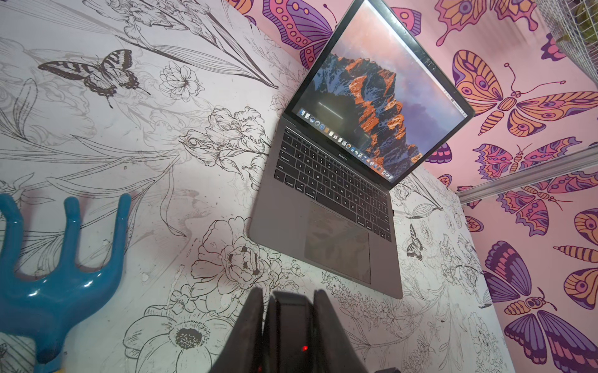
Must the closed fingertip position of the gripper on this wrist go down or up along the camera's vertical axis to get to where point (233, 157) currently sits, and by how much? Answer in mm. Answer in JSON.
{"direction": "up", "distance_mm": 83}

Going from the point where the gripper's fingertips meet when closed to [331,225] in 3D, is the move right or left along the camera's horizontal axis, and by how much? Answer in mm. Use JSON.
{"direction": "right", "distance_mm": 68}

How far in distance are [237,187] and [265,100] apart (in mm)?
176

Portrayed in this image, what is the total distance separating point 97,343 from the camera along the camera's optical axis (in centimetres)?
16.1

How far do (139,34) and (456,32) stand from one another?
587 millimetres

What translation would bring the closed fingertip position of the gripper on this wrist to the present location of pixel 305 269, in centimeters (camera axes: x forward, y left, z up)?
(19.5, -2.1, -6.2)

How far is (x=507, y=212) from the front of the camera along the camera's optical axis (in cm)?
68.5

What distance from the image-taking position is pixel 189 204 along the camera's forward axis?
0.781ft

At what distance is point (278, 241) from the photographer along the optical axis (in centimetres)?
27.6

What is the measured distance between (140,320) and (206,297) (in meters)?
0.05

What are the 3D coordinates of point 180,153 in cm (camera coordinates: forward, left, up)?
(25.5, 13.2, 3.4)

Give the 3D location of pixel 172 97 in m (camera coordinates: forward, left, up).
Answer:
(0.277, 0.155, 0.106)

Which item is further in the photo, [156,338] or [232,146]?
[232,146]

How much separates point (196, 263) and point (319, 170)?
0.24 meters

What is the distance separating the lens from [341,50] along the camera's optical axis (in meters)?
0.32

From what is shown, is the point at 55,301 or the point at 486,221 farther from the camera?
the point at 486,221

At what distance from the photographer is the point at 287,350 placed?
0.201 ft

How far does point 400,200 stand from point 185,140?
486 millimetres

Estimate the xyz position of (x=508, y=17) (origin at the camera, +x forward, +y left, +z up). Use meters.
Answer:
(0.409, -0.430, 0.302)

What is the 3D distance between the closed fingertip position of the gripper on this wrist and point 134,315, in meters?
0.17

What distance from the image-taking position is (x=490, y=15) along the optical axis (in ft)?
1.35

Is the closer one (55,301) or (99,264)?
(55,301)

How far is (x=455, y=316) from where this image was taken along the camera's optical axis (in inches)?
18.05

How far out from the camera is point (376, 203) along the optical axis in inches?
17.16

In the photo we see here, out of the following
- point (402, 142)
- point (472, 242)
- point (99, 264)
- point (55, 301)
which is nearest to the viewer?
point (55, 301)

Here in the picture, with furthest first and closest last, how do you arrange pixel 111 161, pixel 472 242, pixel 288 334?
pixel 472 242
pixel 111 161
pixel 288 334

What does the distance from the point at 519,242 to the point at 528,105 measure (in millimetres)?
379
